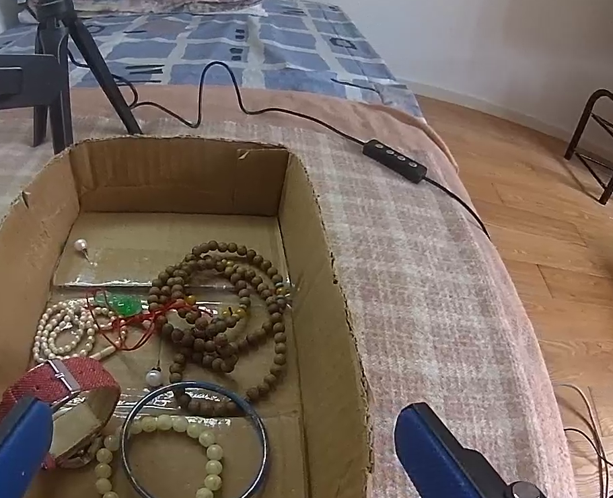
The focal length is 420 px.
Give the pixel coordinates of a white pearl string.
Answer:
[66, 334]

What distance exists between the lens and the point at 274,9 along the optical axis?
1.109 metres

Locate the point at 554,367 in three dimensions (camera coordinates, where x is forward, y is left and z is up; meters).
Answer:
(0.707, -0.517, -0.221)

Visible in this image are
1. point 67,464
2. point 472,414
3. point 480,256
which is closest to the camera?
point 67,464

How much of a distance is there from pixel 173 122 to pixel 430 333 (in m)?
0.340

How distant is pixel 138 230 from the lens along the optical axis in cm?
28.1

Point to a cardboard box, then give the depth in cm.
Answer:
[345, 351], 17.6 cm

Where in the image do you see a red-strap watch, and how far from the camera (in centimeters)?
[62,398], 12.8 centimeters

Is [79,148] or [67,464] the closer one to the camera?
[67,464]

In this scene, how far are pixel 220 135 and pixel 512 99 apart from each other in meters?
1.726

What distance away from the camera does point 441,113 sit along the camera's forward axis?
1548mm

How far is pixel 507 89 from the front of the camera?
162.1 centimetres

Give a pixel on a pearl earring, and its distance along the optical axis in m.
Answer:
[81, 246], 0.254 m

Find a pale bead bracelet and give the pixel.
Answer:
(160, 472)

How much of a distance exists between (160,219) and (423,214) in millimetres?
228

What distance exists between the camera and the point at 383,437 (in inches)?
8.20

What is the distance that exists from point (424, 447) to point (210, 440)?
0.401 ft

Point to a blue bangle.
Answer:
[197, 451]

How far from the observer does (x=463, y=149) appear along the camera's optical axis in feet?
4.360

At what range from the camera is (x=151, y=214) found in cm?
29.7

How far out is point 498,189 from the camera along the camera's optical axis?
1176 mm

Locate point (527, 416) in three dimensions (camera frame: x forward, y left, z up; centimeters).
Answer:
(22.8, -15.0, -10.3)
